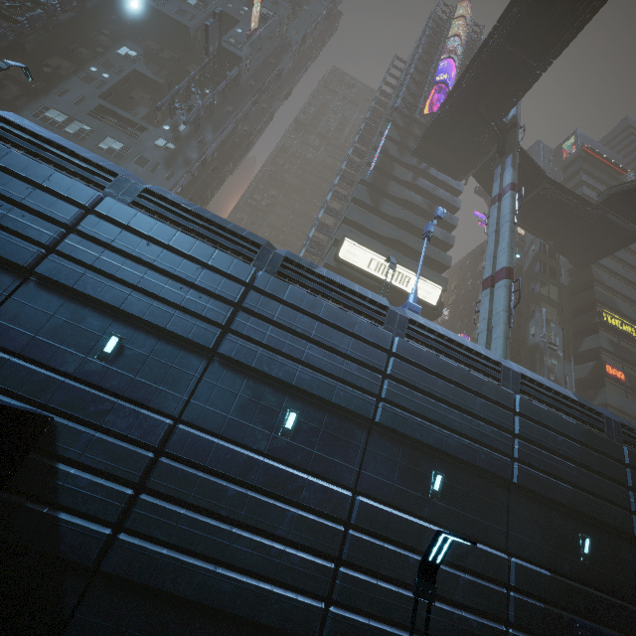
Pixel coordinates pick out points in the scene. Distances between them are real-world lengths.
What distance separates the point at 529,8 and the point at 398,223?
1805 cm

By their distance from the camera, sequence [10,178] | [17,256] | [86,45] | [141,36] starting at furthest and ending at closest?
[141,36] → [86,45] → [10,178] → [17,256]

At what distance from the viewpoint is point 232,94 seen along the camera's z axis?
36.0 meters

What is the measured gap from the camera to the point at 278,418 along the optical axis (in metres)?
10.4

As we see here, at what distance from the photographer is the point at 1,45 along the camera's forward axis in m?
26.8

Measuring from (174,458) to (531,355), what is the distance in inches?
1331

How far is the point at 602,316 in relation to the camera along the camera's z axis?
33.3m

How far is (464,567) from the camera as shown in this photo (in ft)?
33.7

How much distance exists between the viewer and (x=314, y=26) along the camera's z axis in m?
49.2

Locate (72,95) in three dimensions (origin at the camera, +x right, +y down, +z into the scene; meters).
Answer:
(-22.72, -20.52, 29.38)

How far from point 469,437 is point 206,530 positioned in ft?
31.4

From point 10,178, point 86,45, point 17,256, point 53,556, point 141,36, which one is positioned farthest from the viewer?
point 141,36

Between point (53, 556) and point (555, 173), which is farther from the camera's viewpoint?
point (555, 173)

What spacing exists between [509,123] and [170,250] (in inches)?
1354

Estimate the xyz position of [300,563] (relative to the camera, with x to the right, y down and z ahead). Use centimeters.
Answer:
(-49, 689, 891)

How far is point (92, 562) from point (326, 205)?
34377 mm

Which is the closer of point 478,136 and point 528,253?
point 478,136

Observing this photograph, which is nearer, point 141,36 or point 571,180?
point 141,36

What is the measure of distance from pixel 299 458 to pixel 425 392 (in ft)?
18.0

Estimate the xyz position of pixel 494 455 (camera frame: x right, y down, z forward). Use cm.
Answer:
(674, 526, 1215)

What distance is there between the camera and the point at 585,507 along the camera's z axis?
12523 millimetres

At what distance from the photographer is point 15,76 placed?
29.5m

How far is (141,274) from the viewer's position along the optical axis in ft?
34.9
